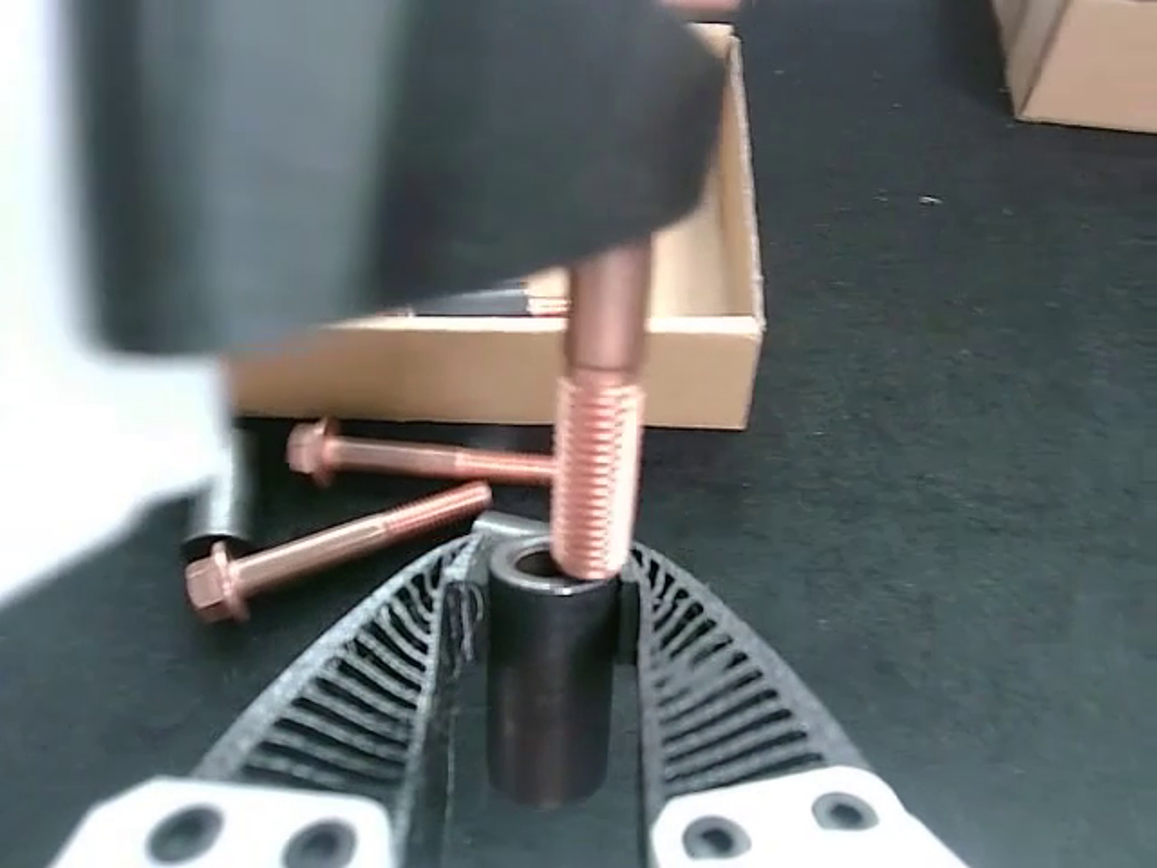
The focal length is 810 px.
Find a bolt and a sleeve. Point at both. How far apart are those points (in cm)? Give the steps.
Bolt: at (595, 474), depth ~ 11.2 cm
Sleeve: at (548, 697), depth ~ 12.0 cm
Difference across the image ~ 3.4 cm
Depth difference = 12.0 - 11.2 = 0.8 cm
Straight-line distance = sqrt(difference across the image**2 + depth difference**2) = sqrt(3.4**2 + 0.8**2) = 3.5 cm
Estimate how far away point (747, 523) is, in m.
0.219
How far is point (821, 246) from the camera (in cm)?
28.9
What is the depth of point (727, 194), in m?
0.284
